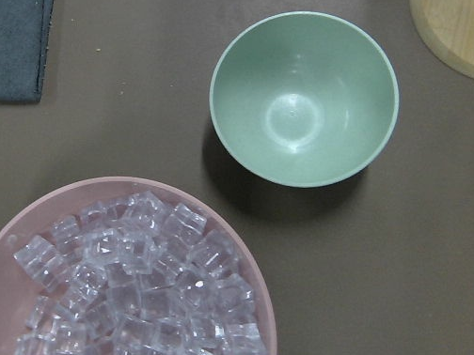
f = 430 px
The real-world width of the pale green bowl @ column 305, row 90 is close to 13.4 cm.
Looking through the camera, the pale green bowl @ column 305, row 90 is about 37.1 cm away.
